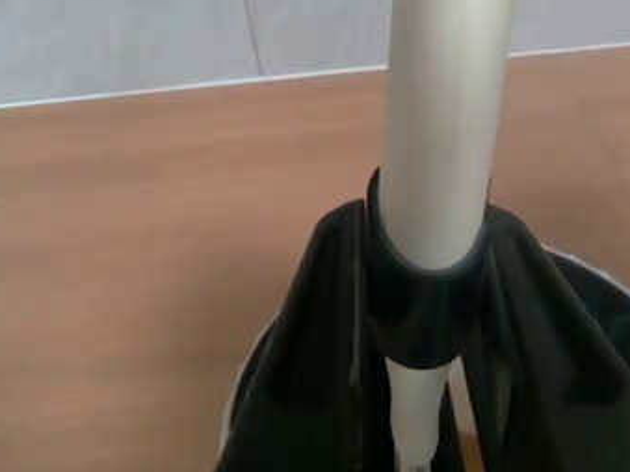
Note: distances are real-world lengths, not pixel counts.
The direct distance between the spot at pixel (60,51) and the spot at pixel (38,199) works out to 19.8 cm.
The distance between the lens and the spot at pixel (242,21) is 64.9 cm.
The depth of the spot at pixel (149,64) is 68.1 cm.
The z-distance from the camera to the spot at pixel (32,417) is 41.0 cm.
